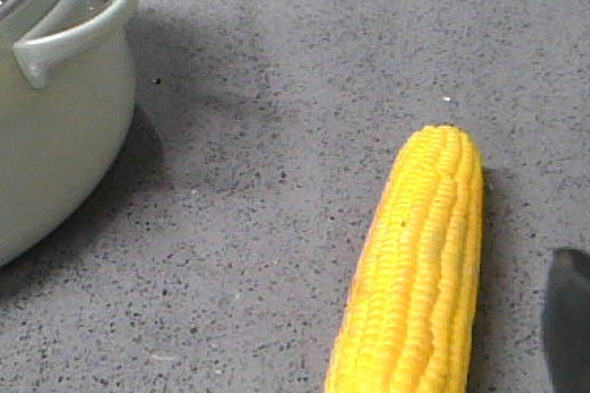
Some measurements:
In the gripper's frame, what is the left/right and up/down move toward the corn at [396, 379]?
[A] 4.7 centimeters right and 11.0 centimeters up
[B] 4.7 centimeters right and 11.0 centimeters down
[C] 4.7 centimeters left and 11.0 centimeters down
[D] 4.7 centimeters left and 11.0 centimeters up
[B] 4.7 centimeters right and 11.0 centimeters down

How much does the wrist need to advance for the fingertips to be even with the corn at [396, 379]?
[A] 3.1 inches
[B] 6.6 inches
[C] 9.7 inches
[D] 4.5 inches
[D] 4.5 inches

